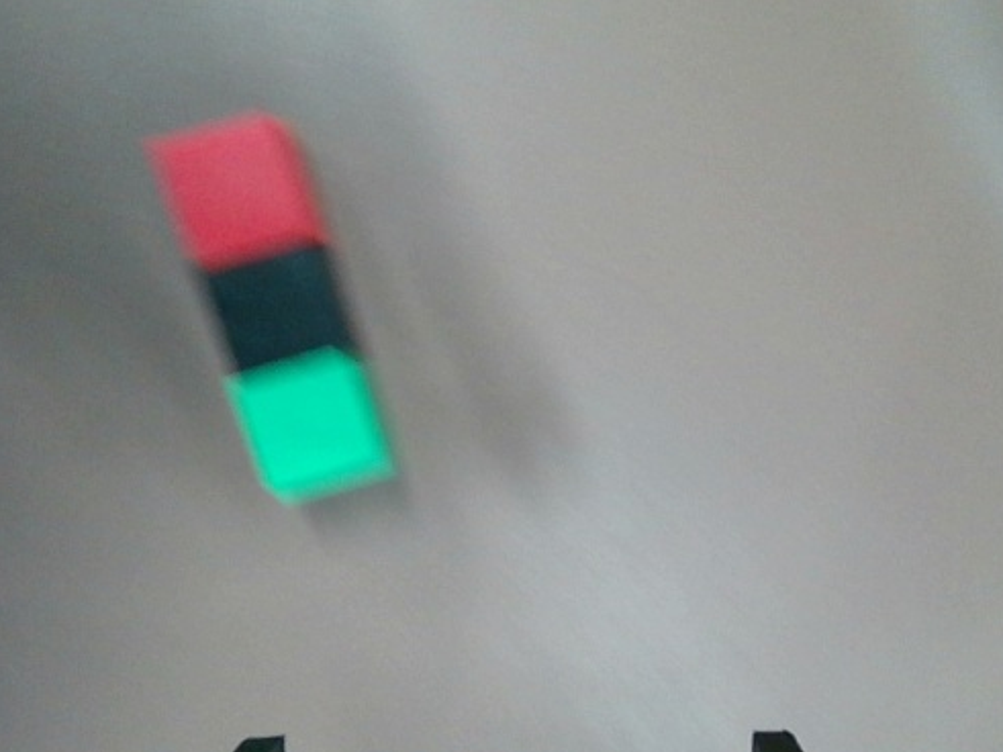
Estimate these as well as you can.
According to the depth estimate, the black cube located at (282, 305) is 8.8 inches from the camera.
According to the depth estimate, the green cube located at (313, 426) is 9.0 inches from the camera.
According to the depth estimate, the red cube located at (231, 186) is 8.6 inches from the camera.
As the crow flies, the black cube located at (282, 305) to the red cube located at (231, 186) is 1.4 inches.
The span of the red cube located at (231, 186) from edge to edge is 1.6 inches.
